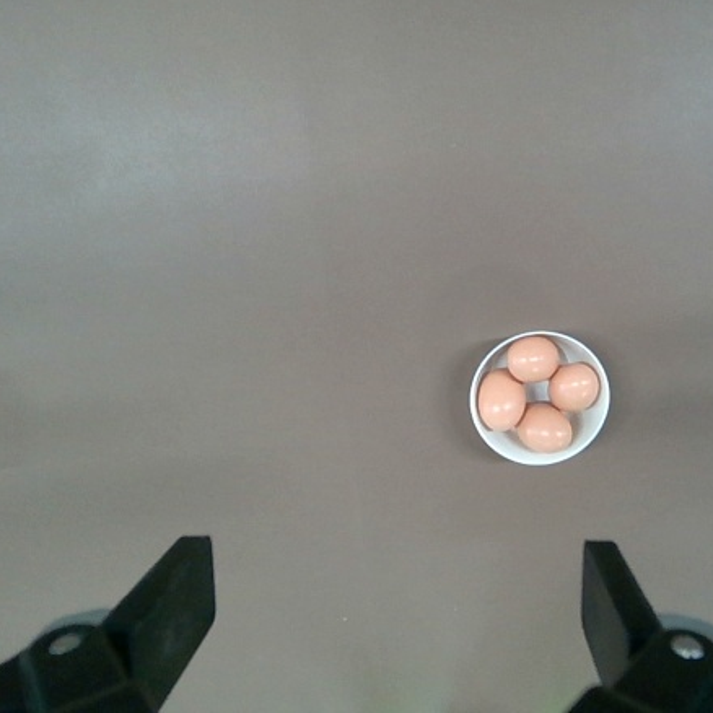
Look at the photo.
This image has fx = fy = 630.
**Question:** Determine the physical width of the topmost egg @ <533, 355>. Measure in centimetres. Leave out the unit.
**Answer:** 4.2

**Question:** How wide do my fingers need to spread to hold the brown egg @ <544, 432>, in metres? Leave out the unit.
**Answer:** 0.044

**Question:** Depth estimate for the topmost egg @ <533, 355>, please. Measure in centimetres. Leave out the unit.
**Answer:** 52.8

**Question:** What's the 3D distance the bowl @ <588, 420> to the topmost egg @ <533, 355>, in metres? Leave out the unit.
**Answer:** 0.080

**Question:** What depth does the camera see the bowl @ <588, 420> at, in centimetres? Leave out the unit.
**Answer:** 54.9

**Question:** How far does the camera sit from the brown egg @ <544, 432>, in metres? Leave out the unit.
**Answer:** 0.527

